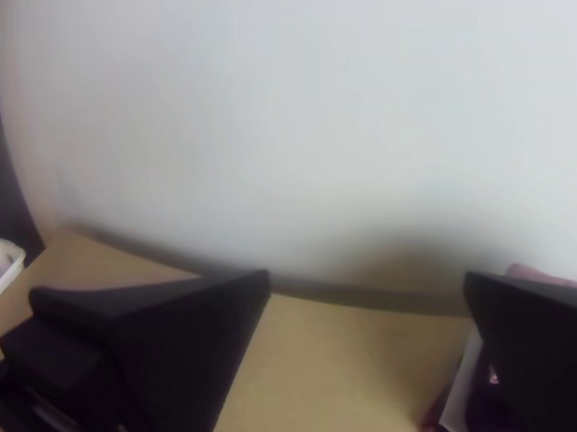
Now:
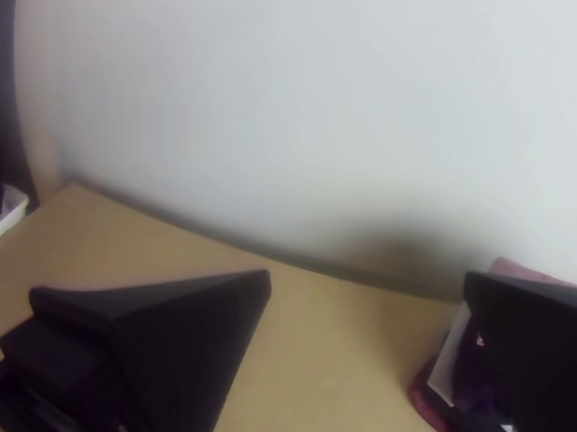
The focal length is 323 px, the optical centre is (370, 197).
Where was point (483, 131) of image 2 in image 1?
[482, 121]
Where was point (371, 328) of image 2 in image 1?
[377, 358]
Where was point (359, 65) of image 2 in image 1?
[331, 67]
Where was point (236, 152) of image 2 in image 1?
[219, 178]
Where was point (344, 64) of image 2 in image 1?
[315, 67]
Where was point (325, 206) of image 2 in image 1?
[320, 225]
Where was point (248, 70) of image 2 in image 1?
[217, 90]
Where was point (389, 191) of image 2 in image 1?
[385, 201]
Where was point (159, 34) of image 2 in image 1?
[128, 65]
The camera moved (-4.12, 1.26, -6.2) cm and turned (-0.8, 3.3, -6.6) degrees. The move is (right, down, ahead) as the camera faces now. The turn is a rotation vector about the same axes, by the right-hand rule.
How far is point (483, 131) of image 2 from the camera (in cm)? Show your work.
Match in image 1: (482, 121)
Lens distortion: too large to triangulate
Depth by eye ~ 51.3 cm
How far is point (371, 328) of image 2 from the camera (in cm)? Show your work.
Match in image 1: (377, 358)
Lens distortion: too large to triangulate
Depth by eye ~ 47.6 cm
